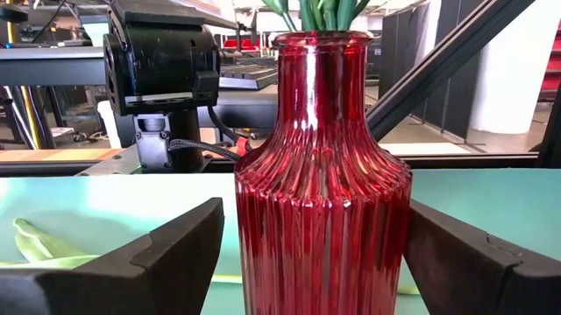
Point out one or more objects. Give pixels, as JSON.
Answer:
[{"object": "ribbed red glass vase", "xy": [323, 175]}]

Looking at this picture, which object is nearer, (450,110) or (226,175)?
(226,175)

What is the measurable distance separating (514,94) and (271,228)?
13.274ft

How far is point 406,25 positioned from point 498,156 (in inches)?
171.04

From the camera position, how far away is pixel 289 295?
3.45 inches

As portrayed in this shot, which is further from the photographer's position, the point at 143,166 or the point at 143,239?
the point at 143,166

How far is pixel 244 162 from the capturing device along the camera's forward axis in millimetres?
93

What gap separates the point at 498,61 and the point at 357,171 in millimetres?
3875

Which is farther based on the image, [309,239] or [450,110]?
[450,110]

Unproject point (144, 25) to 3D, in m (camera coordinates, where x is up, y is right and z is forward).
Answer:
(0.100, -0.103, 0.210)

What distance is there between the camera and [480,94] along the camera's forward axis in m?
3.14

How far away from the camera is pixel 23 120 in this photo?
2.288 feet

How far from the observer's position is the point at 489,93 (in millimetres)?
3128

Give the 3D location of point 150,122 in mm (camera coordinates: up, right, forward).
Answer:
(32, -111, 237)

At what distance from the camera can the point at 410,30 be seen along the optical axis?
3.84m

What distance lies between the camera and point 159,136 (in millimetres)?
238

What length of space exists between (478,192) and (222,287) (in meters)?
0.19

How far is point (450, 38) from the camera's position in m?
0.22
